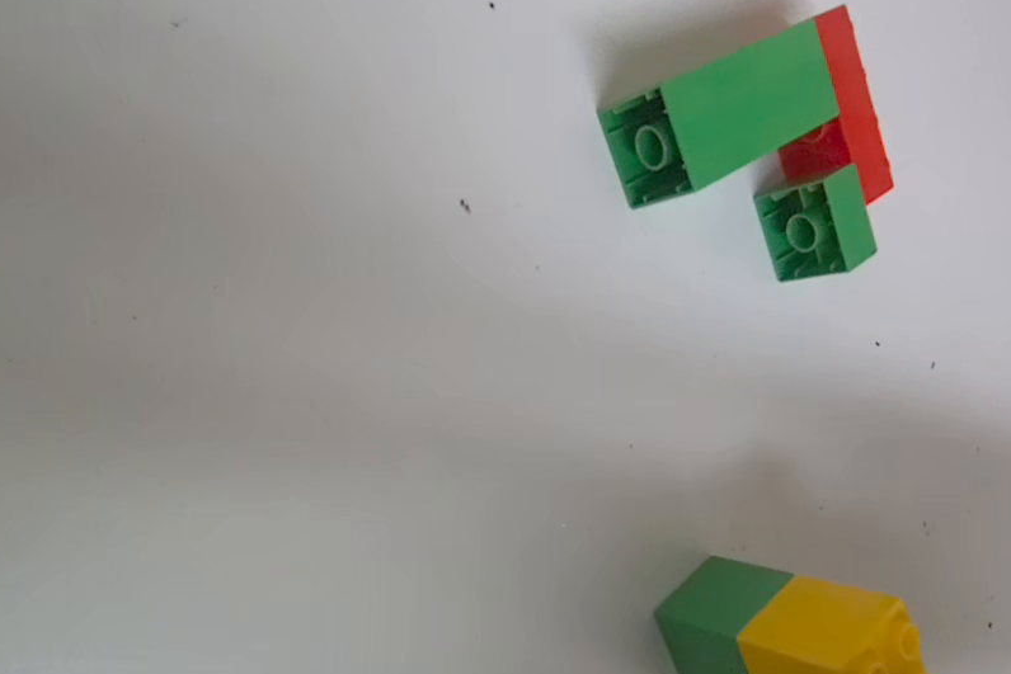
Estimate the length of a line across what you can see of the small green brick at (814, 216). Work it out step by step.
Real size ≈ 3.0 cm
Opposite edges: (805, 184), (831, 273)
Apparent size = sqrt((831 - 805)^2 + (273 - 184)^2) = 93 px
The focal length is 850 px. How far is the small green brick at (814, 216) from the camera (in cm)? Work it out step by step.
Distance = focal length * real size / apparent size = 850 * 3.0 / 93 = 27.4 cm
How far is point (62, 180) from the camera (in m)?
0.183
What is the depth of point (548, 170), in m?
0.256
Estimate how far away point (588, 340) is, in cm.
26.5
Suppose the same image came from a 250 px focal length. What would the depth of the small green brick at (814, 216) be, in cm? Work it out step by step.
Distance = focal length * real size / apparent size = 250 * 3.0 / 93 = 8.1 cm
